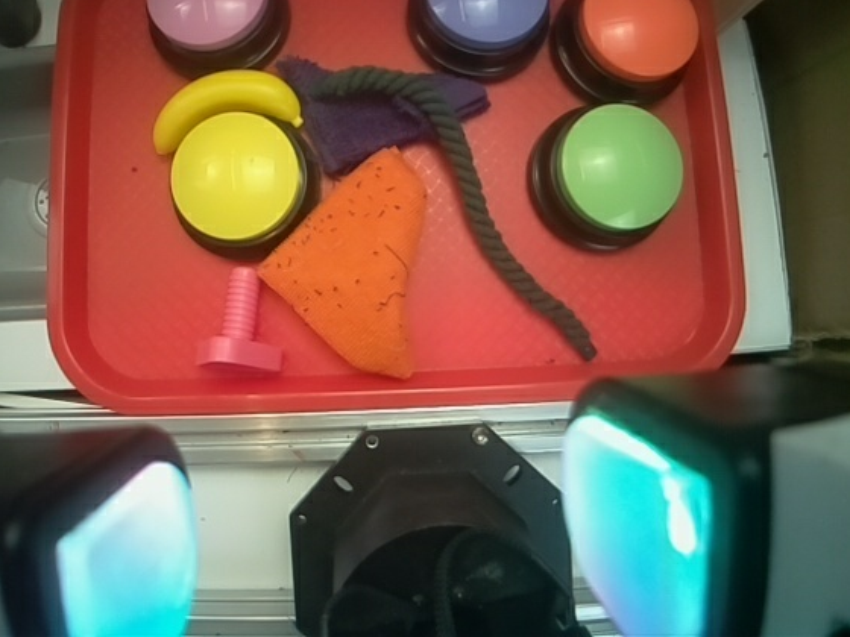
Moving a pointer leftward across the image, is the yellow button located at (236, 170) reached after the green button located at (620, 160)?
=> Yes
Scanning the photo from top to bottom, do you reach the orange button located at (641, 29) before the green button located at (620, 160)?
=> Yes
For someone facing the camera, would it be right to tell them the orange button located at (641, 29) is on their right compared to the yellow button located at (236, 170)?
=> No
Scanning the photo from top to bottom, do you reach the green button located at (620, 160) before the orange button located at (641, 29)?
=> No
